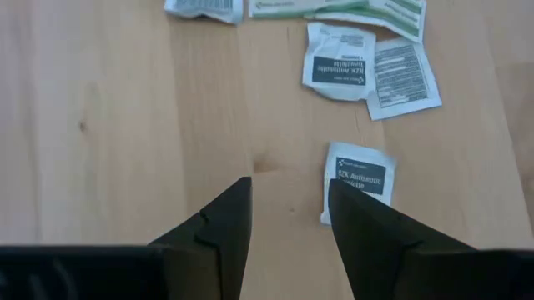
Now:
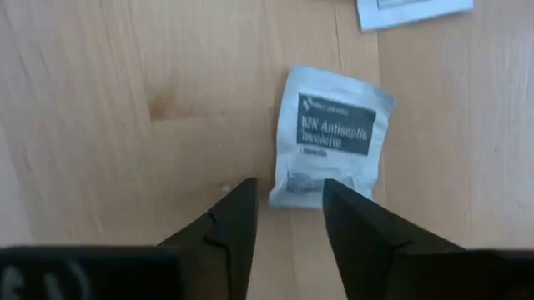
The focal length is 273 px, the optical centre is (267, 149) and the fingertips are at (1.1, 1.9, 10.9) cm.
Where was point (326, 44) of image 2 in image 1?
[351, 129]
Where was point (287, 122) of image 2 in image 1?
[330, 173]
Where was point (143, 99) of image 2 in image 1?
[251, 158]
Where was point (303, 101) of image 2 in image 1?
[338, 161]
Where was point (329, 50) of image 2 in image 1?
[352, 132]
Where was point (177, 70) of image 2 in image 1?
[268, 142]
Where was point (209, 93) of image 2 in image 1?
[284, 157]
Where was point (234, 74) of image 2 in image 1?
[298, 146]
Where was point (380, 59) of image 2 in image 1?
[385, 136]
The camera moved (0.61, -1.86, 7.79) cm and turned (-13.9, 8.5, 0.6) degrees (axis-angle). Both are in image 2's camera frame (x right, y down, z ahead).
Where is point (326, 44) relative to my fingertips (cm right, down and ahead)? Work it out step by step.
Match in image 1: (351, 129)
Lens distortion: small
With the camera's turn undone = (351, 129) rotated by (13.9, -8.5, -0.6) degrees = (310, 61)
Disparity in y = 61 - 44 = 17 px
Pixels from centre = 61 - 149 = -88 px
Depth = (focal length × move down - pixels from centre × move ahead) / disparity = (273 × (-1.86) - (-88) × 7.79) / 17 = (-507.78 - (-685.52)) / 17 = 177.74 / 17 = 10.5 cm
Right of the camera = (x - centre x) × depth / focal length = (326 - 267) × 10.5 / 273 = 2.3 cm
Down from the camera = (y - centre y) × depth / focal length = (44 - 149) × 10.5 / 273 = -4.0 cm
Offset = (right, down, depth) - fingertips = (2.3, -4.0, 10.5) - (1.1, 1.9, 10.9) = (1.2, -5.9, -0.4) cm
If I closed now, would that point be between the fingertips? no
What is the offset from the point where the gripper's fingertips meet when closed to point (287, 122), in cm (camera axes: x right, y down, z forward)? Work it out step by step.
Match in image 1: (330, 173)
Lens distortion: small
With the camera's turn undone = (330, 173) rotated by (13.9, -8.5, -0.6) degrees = (289, 106)
Disparity in y = 106 - 122 = -16 px
Pixels from centre = 106 - 149 = -43 px
Depth = (focal length × move down - pixels from centre × move ahead) / disparity = (273 × (-1.86) - (-43) × 7.79) / (-16) = (-507.78 - (-334.97)) / (-16) = -172.81 / (-16) = 10.8 cm
Right of the camera = (x - centre x) × depth / focal length = (287 - 267) × 10.8 / 273 = 0.8 cm
Down from the camera = (y - centre y) × depth / focal length = (122 - 149) × 10.8 / 273 = -1.1 cm
Offset = (right, down, depth) - fingertips = (0.8, -1.1, 10.8) - (1.1, 1.9, 10.9) = (-0.3, -3.0, -0.1) cm
If I closed now, would that point be between the fingertips? no
